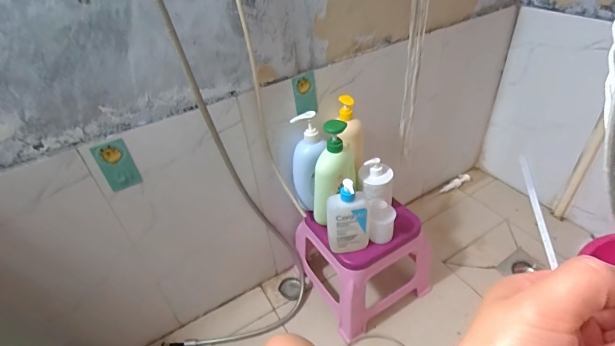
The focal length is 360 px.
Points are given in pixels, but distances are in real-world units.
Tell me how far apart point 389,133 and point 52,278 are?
889 mm

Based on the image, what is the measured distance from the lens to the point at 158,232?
808 millimetres

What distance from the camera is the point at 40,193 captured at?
628 mm

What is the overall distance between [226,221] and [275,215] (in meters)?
0.136

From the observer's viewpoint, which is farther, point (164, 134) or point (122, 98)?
point (164, 134)

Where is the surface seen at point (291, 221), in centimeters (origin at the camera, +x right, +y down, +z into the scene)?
(-4.5, 13.9, 101.5)

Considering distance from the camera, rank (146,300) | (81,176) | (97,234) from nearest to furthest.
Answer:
1. (81,176)
2. (97,234)
3. (146,300)

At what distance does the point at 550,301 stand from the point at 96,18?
0.654 m

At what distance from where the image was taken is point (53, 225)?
0.679 metres

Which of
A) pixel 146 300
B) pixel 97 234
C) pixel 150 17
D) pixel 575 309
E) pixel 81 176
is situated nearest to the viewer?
pixel 575 309

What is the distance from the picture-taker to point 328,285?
1095 millimetres

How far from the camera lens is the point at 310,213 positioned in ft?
3.014

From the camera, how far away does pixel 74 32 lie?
21.58 inches

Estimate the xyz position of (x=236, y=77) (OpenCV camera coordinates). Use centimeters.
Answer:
(-14.6, -19.8, 73.5)

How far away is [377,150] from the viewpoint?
1039mm

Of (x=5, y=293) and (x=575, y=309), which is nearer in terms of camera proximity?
(x=575, y=309)

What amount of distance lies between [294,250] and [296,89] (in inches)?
20.11

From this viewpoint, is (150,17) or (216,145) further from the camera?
(216,145)

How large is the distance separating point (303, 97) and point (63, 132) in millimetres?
475

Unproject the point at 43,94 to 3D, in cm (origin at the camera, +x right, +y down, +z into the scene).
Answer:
(-41.7, -12.4, 56.3)

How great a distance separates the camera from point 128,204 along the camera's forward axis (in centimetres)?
73.4

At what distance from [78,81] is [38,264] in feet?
1.295

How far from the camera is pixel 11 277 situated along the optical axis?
695mm
